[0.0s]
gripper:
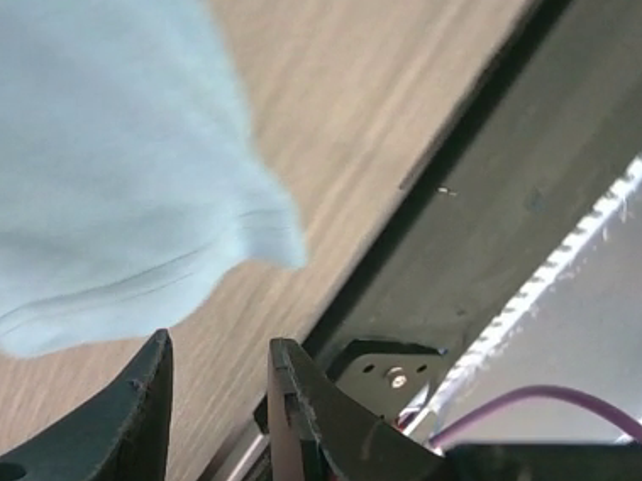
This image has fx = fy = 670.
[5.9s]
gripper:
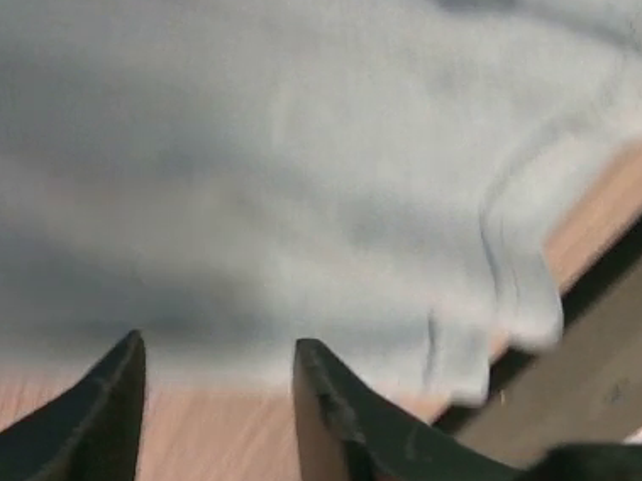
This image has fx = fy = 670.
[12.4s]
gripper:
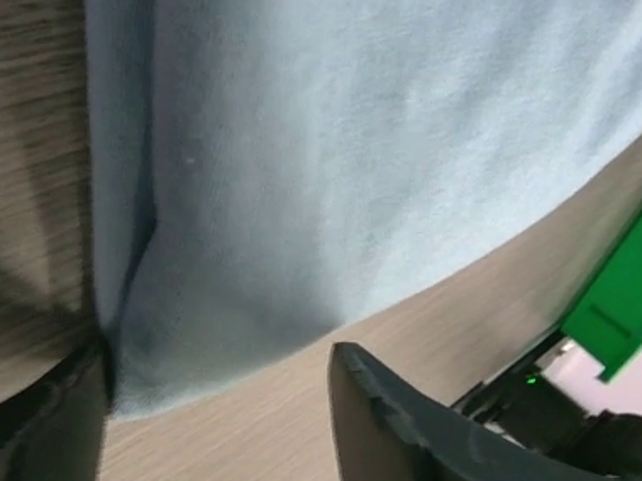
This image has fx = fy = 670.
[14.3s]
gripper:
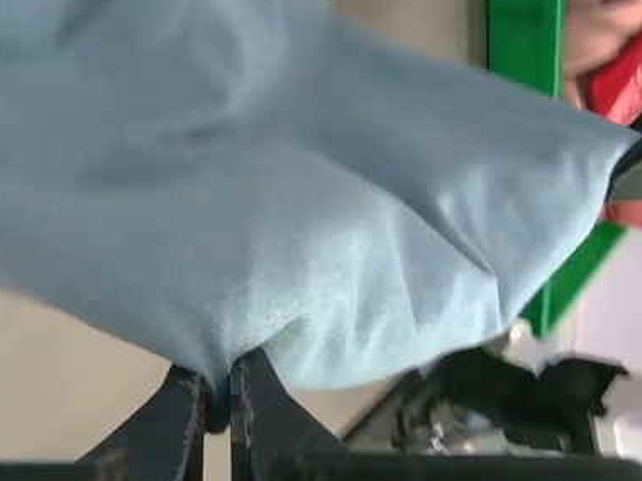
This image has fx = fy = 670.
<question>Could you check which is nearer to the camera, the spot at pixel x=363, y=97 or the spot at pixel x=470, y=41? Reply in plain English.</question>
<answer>That's the spot at pixel x=363, y=97.</answer>
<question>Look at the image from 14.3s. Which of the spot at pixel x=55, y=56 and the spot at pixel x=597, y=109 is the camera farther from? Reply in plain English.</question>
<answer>My answer is the spot at pixel x=597, y=109.</answer>
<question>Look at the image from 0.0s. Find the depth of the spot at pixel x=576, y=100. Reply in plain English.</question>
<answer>27.9 cm.</answer>
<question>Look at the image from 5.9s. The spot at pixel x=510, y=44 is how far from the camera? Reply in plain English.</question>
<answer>The spot at pixel x=510, y=44 sits about 14.5 cm away.</answer>
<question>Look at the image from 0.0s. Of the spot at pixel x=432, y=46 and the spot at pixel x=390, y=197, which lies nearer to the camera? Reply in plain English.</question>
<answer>The spot at pixel x=432, y=46 is closest.</answer>
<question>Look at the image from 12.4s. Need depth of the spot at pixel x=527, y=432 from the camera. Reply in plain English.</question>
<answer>Approximately 58.6 cm.</answer>
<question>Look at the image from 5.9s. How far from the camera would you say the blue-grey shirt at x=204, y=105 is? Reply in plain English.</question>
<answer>Maybe 12.9 cm.</answer>
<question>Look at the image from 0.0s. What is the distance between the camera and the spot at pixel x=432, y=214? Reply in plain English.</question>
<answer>Somewhere near 28.4 cm.</answer>
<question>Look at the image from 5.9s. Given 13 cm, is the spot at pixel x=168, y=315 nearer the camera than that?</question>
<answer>No.</answer>
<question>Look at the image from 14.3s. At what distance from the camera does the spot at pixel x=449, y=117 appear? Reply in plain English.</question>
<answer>Close to 27.7 cm.</answer>
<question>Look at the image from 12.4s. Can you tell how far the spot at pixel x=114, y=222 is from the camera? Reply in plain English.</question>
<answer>Depth: 11.2 cm.</answer>
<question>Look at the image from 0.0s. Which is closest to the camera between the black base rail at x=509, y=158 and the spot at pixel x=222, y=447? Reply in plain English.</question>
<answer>The black base rail at x=509, y=158, by the look of it.</answer>
